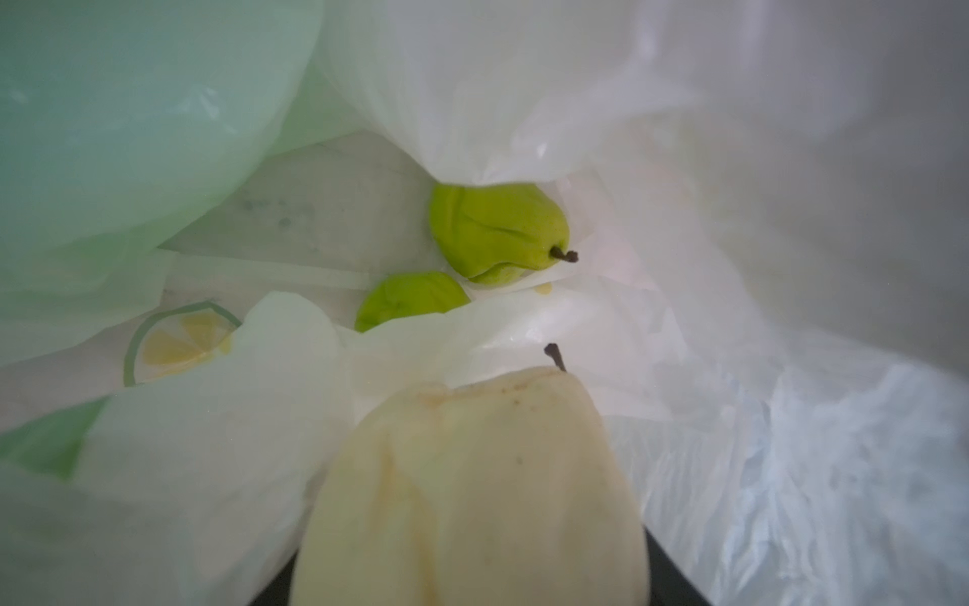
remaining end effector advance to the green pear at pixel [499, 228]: 5 in.
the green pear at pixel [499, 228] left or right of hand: Right.
